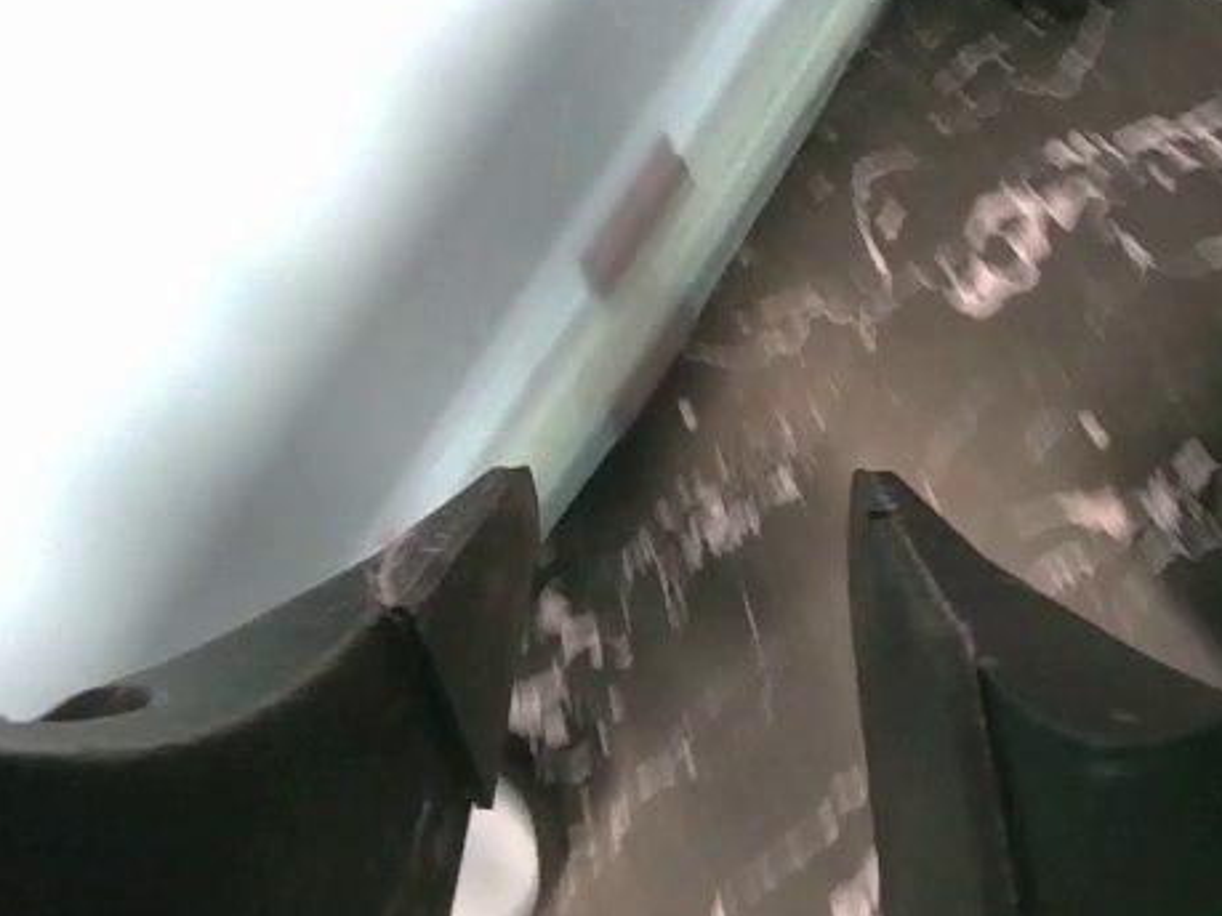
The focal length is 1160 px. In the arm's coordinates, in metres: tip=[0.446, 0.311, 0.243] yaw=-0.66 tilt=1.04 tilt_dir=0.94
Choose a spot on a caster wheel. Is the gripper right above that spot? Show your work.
Caster wheel: pixel (512, 853)
Spot straight below the gripper: (746, 527)
Offset right in the image ≈ -0.062 m
Offset up in the image ≈ -0.088 m
Image right, in the arm's axes = (cos(yaw), sin(yaw)) = (cos(-0.66), sin(-0.66)) = (0.790, -0.613)
Image up, in the arm's axes = (-sin(yaw), cos(yaw)) = (0.613, 0.790)
Move = offset right × image right + offset up × image up = -0.062 × (0.790, -0.613) + (-0.088) × (0.613, 0.790) = (-0.103, -0.032) m
Target = tip + move = (0.446, 0.311) + (-0.103, -0.032) = (0.343, 0.279) m
Distance to move = √((-0.103)² + (-0.032)²) = 0.108 m
Lined up (within 0.02 m)? 0.108 ≥ 0.02, so no
